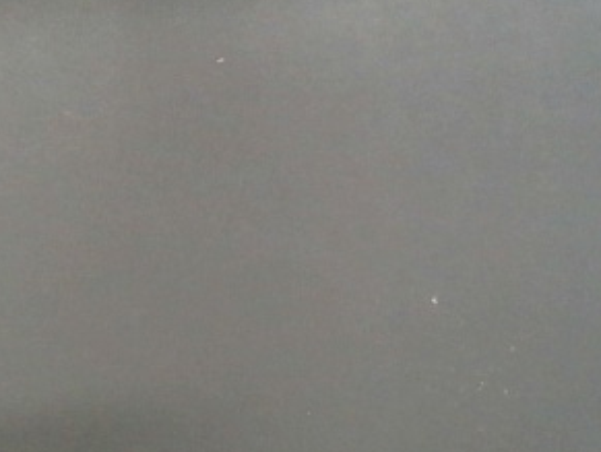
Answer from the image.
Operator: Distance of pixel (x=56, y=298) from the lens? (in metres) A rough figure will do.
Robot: Approximately 0.59 m.
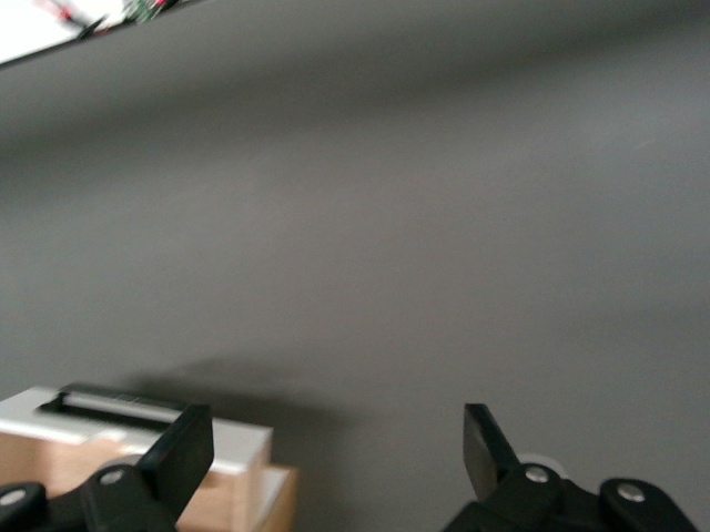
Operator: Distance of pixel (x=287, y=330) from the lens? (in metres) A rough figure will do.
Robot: Approximately 0.61 m.
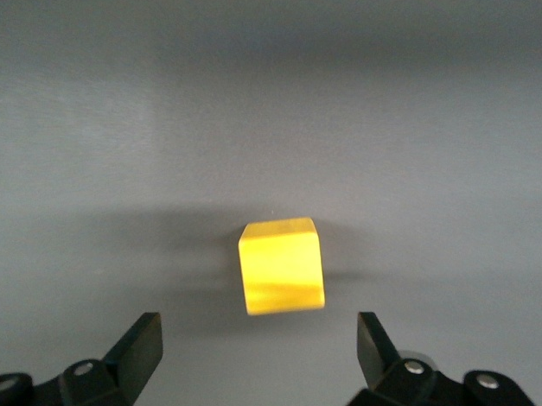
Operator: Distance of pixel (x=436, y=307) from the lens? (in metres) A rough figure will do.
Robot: Approximately 0.26 m.
